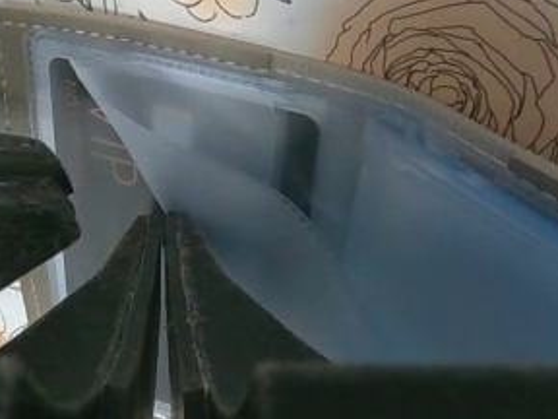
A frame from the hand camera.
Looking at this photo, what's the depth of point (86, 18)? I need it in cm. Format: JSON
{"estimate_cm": 14.0}
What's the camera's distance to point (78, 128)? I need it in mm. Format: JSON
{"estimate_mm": 151}
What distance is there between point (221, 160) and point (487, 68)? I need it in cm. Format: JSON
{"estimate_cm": 5.0}
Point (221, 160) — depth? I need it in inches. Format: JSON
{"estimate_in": 5.5}
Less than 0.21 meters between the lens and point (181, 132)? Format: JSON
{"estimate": true}
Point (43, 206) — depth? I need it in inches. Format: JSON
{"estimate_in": 4.3}
